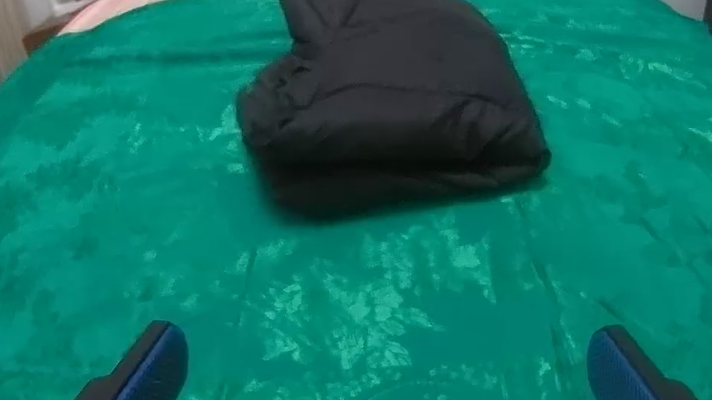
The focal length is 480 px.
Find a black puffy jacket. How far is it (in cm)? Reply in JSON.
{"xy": [390, 97], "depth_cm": 37.2}
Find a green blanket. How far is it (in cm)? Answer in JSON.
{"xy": [312, 377], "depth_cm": 28.6}
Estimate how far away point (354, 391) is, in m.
0.277
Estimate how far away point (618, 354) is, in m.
0.096
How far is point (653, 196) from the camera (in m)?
0.379
